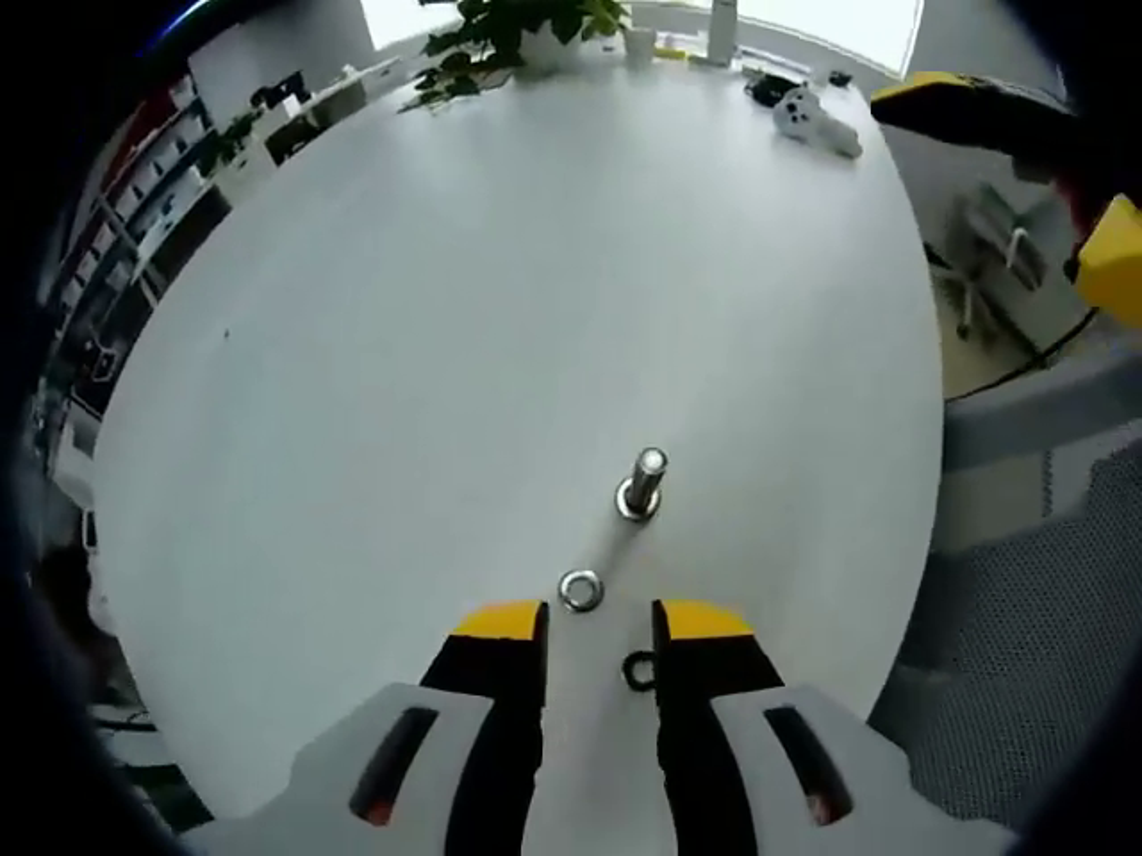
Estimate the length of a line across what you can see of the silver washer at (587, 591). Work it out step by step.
Actual size ≈ 2.0 cm
Endpoints: (557, 591), (604, 591)
Size in pixels = 604 - 557 = 47 px
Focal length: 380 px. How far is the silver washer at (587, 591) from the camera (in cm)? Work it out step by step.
Depth = focal length * actual size / size in pixels = 380 * 2.0 / 47 = 16.2 cm
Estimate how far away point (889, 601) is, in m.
0.140
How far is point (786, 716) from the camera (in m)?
0.051
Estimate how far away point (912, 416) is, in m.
0.178
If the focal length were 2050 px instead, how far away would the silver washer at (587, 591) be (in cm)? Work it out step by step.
Depth = focal length * actual size / size in pixels = 2050 * 2.0 / 47 = 87.2 cm
